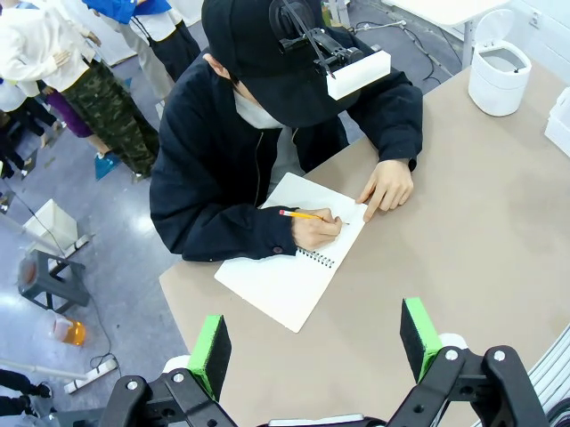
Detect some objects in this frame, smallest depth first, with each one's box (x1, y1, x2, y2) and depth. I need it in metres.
1. white trash bin: [468, 9, 532, 117], 0.516 m
2. white spiral notebook: [215, 173, 367, 333], 0.586 m
3. gray plastic stool: [18, 250, 90, 314], 1.466 m
4. white power strip: [64, 359, 118, 394], 1.500 m
5. white plastic box: [24, 199, 78, 256], 1.769 m

